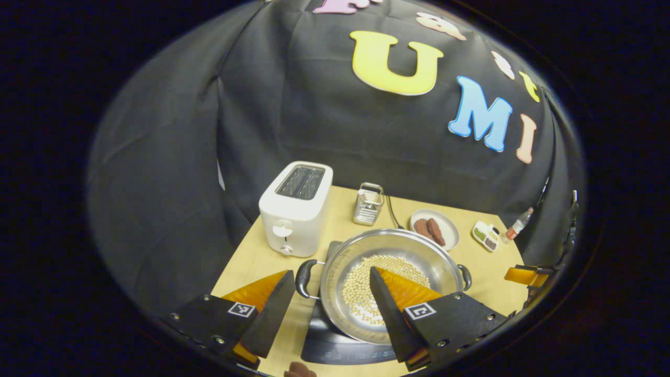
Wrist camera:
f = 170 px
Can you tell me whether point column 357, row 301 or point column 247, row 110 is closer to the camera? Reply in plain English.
Point column 357, row 301 is in front.

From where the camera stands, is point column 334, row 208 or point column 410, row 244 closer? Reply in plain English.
I'd say point column 410, row 244.

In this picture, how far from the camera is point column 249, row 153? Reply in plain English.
643 mm.

